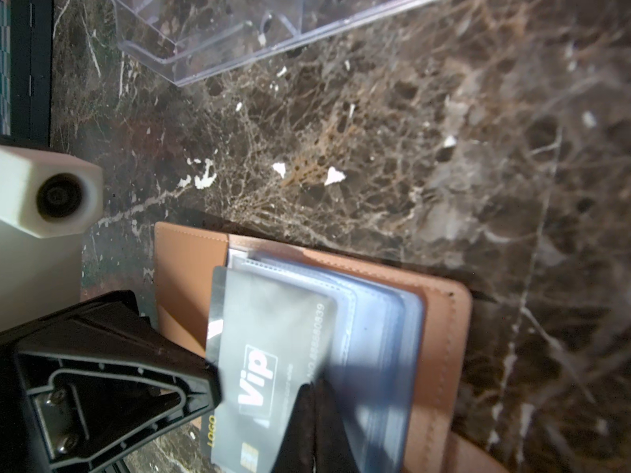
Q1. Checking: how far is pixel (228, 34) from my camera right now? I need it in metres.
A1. 0.130

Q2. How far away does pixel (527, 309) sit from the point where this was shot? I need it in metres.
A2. 0.066

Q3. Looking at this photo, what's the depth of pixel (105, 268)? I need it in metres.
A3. 0.249

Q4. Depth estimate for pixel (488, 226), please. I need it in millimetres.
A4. 71

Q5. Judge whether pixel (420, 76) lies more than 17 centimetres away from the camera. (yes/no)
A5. no

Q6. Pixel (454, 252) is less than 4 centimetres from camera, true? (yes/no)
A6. no

